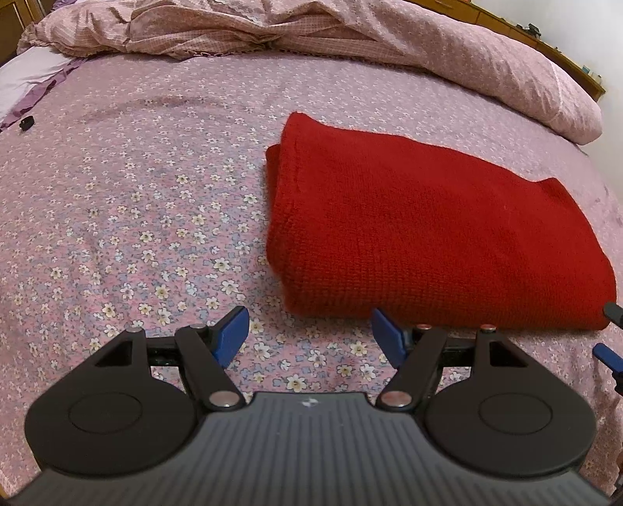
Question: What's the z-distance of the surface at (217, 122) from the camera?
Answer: 0.318 meters.

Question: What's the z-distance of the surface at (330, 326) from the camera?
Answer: 0.194 meters.

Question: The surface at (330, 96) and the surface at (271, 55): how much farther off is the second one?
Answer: 0.084 meters.

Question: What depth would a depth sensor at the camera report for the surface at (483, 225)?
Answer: That's 0.217 meters.

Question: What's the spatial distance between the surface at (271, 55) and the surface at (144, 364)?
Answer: Looks like 0.588 meters.

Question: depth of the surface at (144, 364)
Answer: Close to 0.068 meters.

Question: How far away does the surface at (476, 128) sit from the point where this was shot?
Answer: I'd estimate 0.436 meters.

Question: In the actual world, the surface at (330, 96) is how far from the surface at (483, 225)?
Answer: It comes to 0.303 meters.

